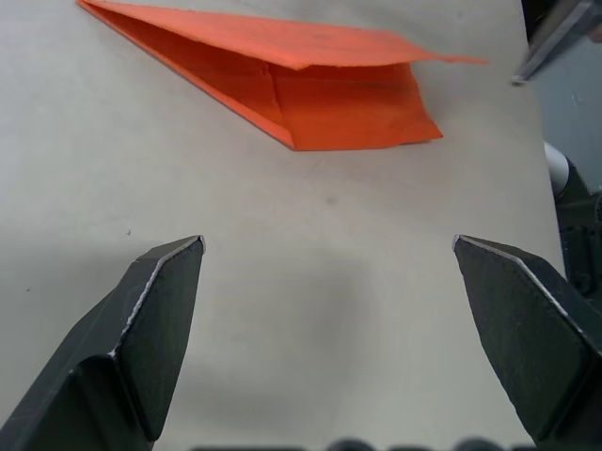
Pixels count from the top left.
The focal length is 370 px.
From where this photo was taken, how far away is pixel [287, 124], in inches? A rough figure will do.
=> around 6 in
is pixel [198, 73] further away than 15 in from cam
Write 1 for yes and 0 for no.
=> 0
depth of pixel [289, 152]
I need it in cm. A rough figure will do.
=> around 16 cm
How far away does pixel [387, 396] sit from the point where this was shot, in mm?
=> around 127 mm
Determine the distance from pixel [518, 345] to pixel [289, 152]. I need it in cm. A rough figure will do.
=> around 11 cm
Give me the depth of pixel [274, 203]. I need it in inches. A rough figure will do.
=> around 6 in
